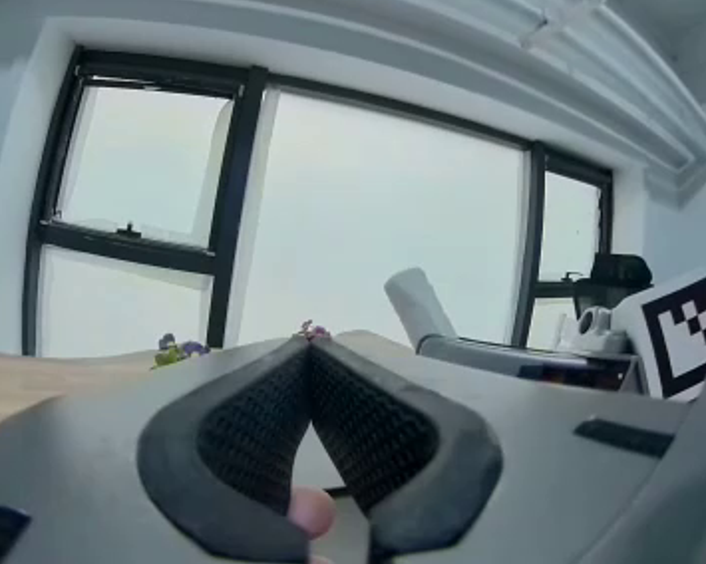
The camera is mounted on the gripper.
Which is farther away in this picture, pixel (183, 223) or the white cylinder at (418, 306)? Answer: I'd go with pixel (183, 223).
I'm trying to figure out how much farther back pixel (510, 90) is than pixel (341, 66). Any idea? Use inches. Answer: By about 6.5 inches.
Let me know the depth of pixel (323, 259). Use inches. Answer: The camera is 53.7 inches from pixel (323, 259).
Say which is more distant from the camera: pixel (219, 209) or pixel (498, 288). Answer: That's pixel (498, 288).
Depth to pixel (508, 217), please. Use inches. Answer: I'd estimate 64.9 inches.
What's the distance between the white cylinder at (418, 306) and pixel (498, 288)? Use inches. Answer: That's roughly 66.7 inches.
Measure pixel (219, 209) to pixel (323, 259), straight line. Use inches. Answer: That's roughly 20.1 inches.
